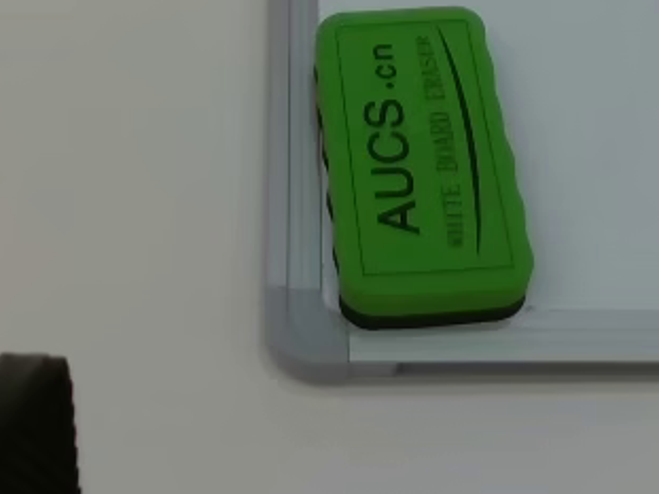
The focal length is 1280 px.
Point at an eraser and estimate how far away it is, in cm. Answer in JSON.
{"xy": [424, 168], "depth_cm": 41.3}
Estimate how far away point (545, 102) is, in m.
0.466
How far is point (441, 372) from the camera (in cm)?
40.2
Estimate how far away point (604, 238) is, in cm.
43.3
